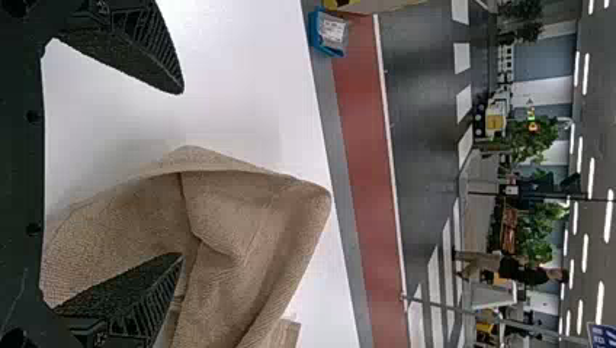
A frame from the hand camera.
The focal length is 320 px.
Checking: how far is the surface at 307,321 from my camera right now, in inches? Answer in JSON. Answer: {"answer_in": 19.7}
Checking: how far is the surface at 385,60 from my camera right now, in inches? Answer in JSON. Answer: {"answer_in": 115.8}
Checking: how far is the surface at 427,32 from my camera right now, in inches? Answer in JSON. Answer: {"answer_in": 164.8}
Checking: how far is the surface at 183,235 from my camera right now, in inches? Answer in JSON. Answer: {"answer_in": 11.8}
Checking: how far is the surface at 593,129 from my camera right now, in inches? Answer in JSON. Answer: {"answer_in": 328.7}
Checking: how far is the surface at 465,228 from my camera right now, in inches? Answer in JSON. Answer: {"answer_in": 270.5}
